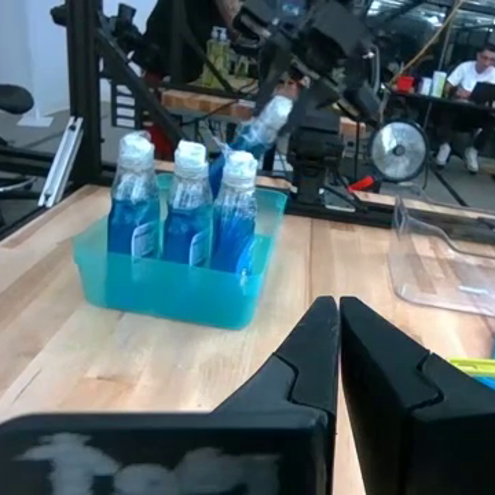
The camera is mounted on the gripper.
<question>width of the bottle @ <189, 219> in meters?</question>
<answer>0.038 meters</answer>
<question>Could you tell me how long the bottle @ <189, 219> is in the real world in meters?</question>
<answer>0.111 meters</answer>
